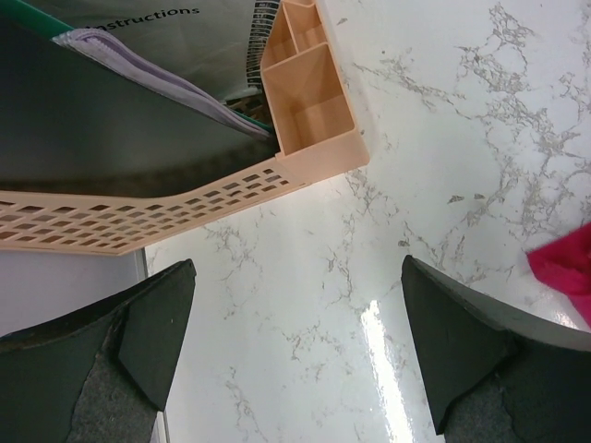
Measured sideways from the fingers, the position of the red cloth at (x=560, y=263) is 0.22 m right.
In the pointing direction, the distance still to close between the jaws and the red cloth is 0.08 m.
